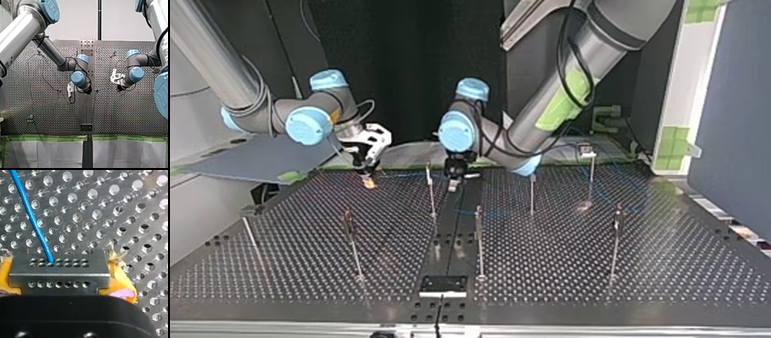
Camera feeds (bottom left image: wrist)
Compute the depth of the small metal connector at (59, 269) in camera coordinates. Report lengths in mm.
It's roughly 118 mm from the lens.

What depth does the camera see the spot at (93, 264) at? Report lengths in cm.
Looks like 12.1 cm.

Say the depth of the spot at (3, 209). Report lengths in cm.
About 28.5 cm.

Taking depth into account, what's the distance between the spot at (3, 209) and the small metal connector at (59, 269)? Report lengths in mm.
That's roughly 191 mm.

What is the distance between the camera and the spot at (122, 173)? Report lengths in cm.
It's 23.7 cm away.

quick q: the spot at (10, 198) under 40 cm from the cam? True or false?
true

